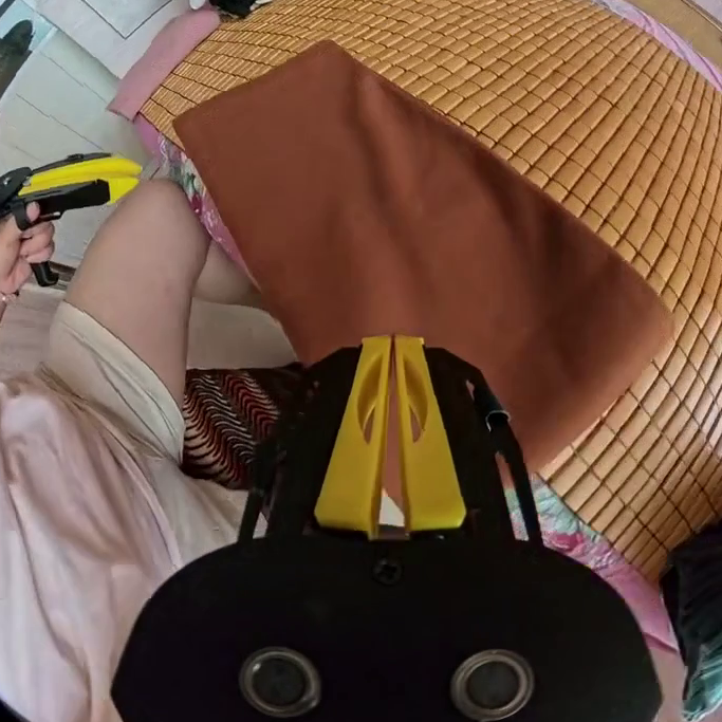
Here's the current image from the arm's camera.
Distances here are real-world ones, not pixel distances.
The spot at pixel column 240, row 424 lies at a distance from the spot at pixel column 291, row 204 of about 0.376 meters.
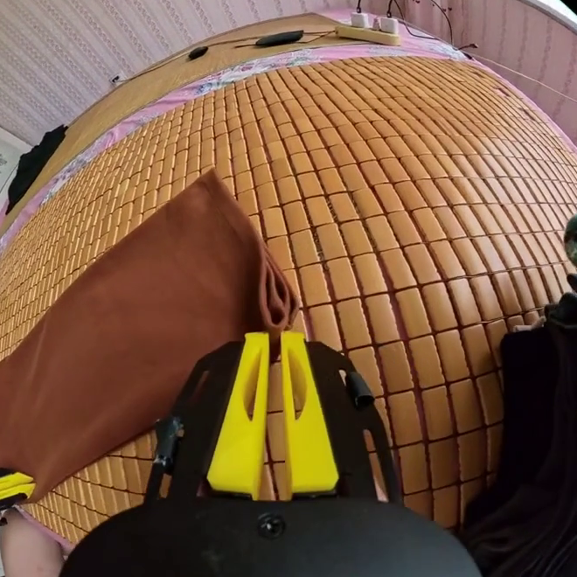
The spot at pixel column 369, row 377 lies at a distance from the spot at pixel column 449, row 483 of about 0.122 meters.
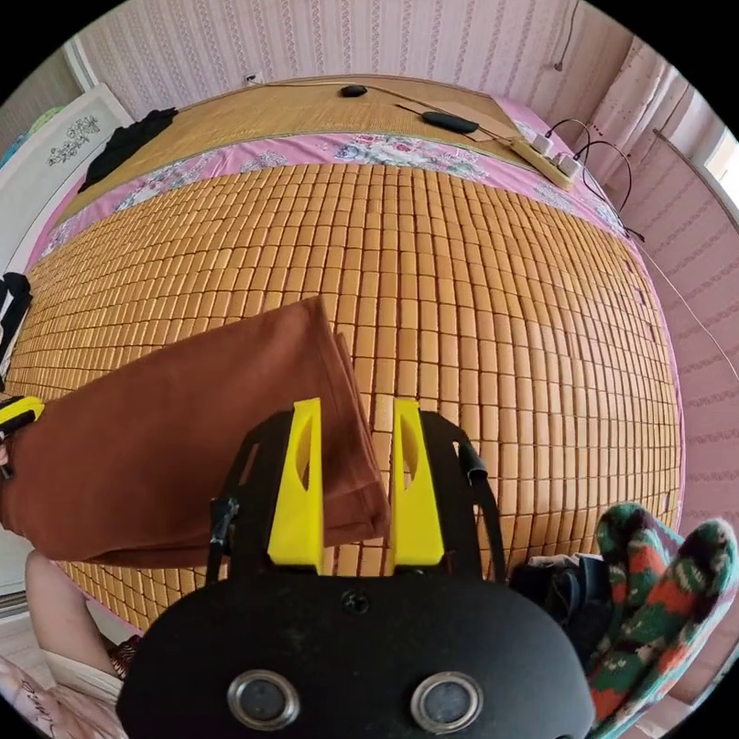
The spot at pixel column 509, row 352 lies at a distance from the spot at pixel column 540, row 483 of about 0.177 meters.
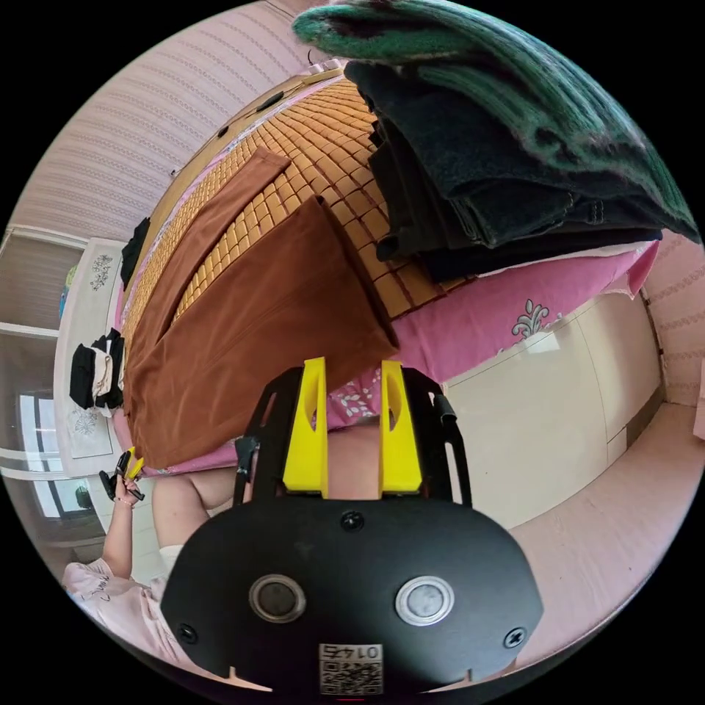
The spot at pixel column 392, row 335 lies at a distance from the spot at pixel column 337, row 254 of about 0.108 meters.
